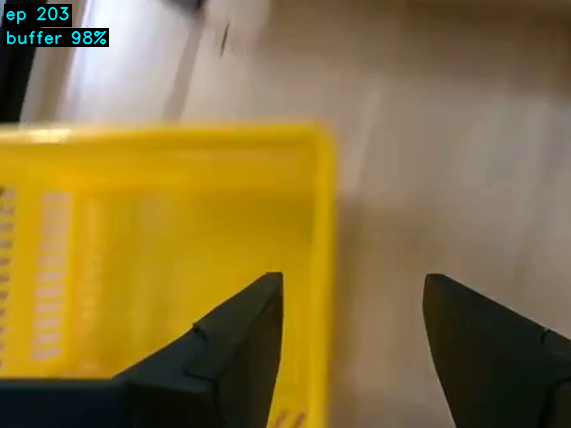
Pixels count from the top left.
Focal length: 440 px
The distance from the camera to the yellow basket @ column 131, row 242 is 20.8 cm.
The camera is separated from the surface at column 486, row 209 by 15.8 cm.
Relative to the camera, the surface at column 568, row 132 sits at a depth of 14.9 cm.
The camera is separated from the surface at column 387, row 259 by 17.0 cm.
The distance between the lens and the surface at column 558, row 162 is 14.9 cm.
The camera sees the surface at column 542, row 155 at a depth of 15.1 cm.
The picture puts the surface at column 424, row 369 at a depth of 16.3 cm.
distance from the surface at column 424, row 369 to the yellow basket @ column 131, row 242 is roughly 14.0 cm
